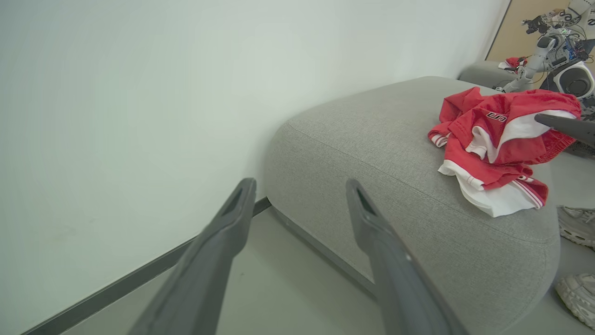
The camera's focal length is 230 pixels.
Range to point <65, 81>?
0.275m

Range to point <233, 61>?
0.425m

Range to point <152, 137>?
0.390m

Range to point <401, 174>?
0.367m

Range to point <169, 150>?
0.423m

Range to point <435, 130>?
0.401m

